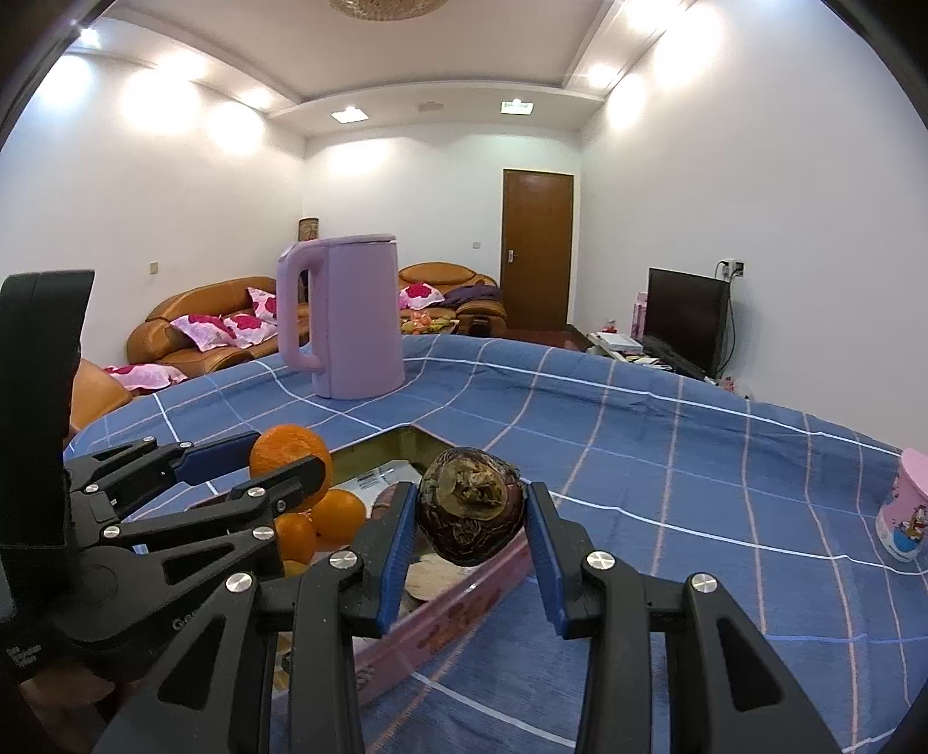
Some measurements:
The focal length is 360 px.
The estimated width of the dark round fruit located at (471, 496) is 3.6 centimeters.
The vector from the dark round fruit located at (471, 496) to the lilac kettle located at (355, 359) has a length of 37.5 centimeters.
